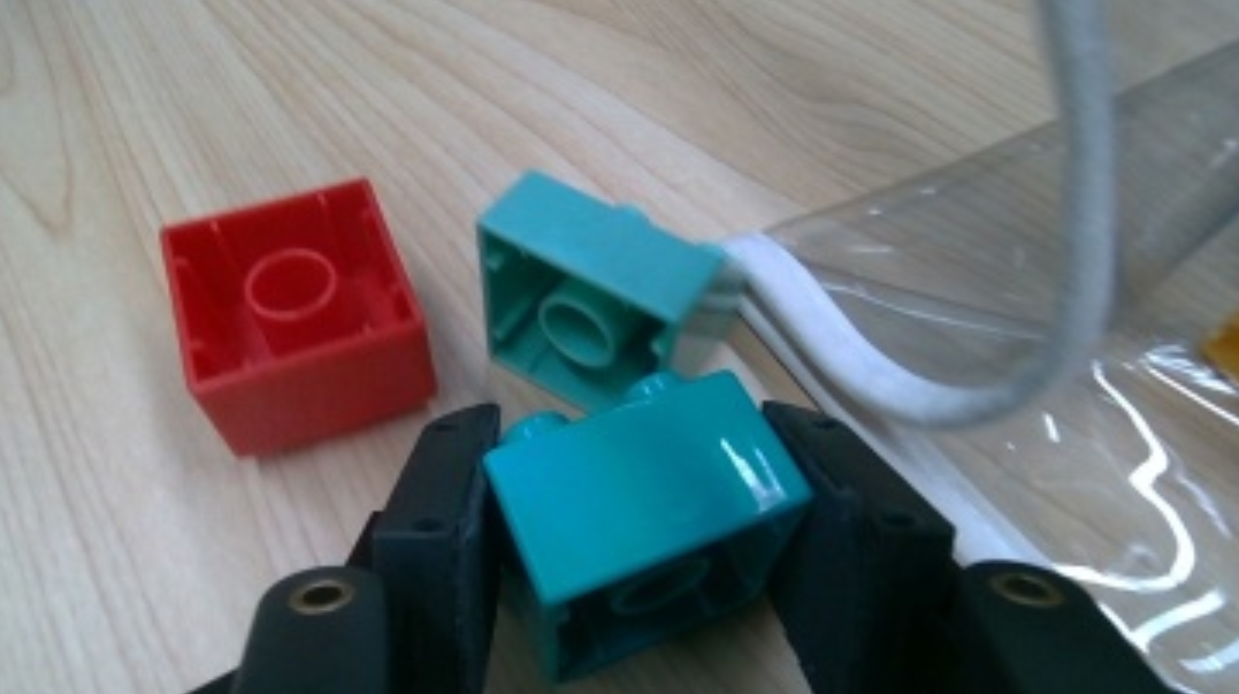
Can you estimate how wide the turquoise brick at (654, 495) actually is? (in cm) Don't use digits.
Three centimetres

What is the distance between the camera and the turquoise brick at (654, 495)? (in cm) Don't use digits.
Seven centimetres

